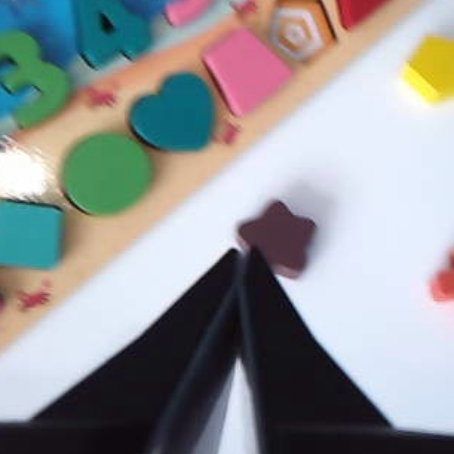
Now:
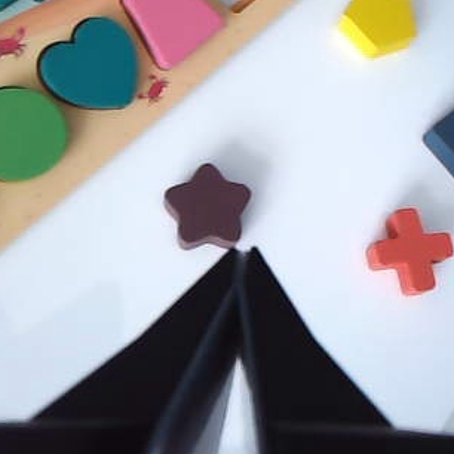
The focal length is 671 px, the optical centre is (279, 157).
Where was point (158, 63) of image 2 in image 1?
[233, 111]
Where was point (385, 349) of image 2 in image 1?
[450, 382]
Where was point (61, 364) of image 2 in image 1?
hidden
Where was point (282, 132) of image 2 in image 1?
[347, 173]
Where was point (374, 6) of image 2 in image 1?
[436, 56]
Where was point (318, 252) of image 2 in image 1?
[382, 286]
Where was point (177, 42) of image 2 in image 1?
[250, 92]
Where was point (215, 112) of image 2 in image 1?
[285, 155]
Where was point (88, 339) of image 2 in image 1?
hidden
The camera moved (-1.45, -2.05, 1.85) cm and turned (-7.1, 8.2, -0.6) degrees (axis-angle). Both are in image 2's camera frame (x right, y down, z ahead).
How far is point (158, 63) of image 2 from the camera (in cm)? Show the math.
Match in image 1: (233, 111)
Lens distortion: small
Corrected for the turn = (233, 111) rotated by (7.1, -8.2, 0.6) degrees = (134, 23)
Shift in y = 23 - 63 = -40 px
Pixels from centre = 23 - 157 = -134 px
Depth = (focal length * move down - pixels from centre * move ahead) / shift = (671 * (-2.05) - (-134) * 1.85) / (-40) = (-1375.55 - (-247.9)) / (-40) = -1127.65 / (-40) = 28.2 cm
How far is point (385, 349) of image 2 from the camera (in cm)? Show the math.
Match in image 1: (450, 382)
Lens distortion: small
Corrected for the turn = (450, 382) rotated by (7.1, -8.2, 0.6) degrees = (345, 289)
Shift in y = 289 - 349 = -60 px
Pixels from centre = 289 - 157 = 132 px
Depth = (focal length * move down - pixels from centre * move ahead) / shift = (671 * (-2.05) - 132 * 1.85) / (-60) = (-1375.55 - 244.2) / (-60) = -1619.75 / (-60) = 27.0 cm
